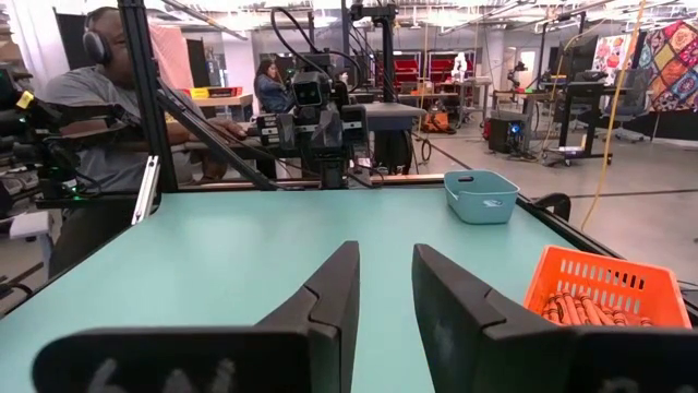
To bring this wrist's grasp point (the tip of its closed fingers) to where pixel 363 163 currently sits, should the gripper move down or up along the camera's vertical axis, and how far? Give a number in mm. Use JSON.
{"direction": "up", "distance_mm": 107}

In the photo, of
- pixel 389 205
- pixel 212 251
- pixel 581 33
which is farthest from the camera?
pixel 581 33

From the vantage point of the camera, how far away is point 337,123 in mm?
593

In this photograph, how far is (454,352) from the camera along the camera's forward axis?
0.248 feet

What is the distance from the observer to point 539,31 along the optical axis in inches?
168.17

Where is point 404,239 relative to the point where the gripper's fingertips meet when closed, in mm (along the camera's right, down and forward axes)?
(68, 45, 447)

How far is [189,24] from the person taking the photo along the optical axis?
3.74 m

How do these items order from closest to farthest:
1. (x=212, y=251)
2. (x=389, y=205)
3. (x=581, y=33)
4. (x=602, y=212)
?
(x=212, y=251) → (x=389, y=205) → (x=602, y=212) → (x=581, y=33)

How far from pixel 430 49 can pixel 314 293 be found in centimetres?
484.3

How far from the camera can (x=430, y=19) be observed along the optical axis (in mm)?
4253

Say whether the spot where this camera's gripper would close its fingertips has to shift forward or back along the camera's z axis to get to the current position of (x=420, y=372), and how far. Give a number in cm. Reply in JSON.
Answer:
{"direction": "forward", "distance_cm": 19.5}

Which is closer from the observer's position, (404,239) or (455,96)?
(404,239)

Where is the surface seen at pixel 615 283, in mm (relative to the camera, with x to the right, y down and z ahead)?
(281, 91, 376)

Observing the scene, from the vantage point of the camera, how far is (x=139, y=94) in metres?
0.69

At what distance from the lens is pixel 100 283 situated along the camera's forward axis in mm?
454

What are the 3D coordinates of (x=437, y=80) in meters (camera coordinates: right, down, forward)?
(1.076, -1.515, 4.514)

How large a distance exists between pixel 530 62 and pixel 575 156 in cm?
129.9

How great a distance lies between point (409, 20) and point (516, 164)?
7.015 feet

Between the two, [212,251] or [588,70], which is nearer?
[212,251]

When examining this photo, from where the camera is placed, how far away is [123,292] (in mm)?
434

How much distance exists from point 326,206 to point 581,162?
4.47m

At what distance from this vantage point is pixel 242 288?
17.17 inches

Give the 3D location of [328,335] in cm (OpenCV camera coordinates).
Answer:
(-0.4, 2.2, 5.6)

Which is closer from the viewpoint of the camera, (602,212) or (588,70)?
(602,212)

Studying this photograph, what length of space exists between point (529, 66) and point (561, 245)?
15.343ft

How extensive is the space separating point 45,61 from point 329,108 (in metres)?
3.57

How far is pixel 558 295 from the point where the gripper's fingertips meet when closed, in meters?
0.35
